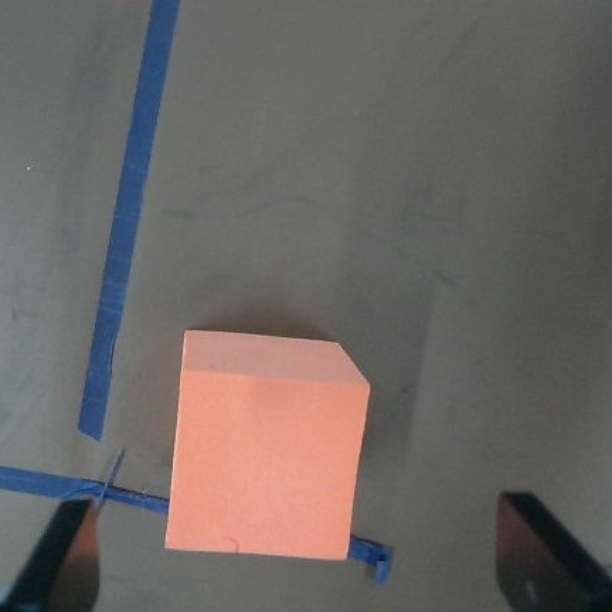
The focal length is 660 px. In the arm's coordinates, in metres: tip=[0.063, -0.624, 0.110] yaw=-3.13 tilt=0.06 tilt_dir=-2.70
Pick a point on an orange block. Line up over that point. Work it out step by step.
Orange block: pixel (271, 407)
Going straight down, the gripper lands at: (274, 442)
Error right in the picture ≈ 0.000 m
Error up in the picture ≈ 0.012 m
Picture right, in the arm's axes = (cos(yaw), sin(yaw)) = (cos(-3.13), sin(-3.13)) = (-1.000, -0.012)
Picture up, in the arm's axes = (-sin(yaw), cos(yaw)) = (0.012, -1.000)
Move = error right · picture right + error up · picture up = 0.000 · (-1.000, -0.012) + 0.012 · (0.012, -1.000) = (0.000, -0.012) m
Target = tip + move = (0.063, -0.624) + (0.000, -0.012) = (0.063, -0.636) m
Distance to move = √(0.000² + (-0.012)²) = 0.012 m
Already lined up (within 0.02 m)? 0.012 < 0.02, so yes
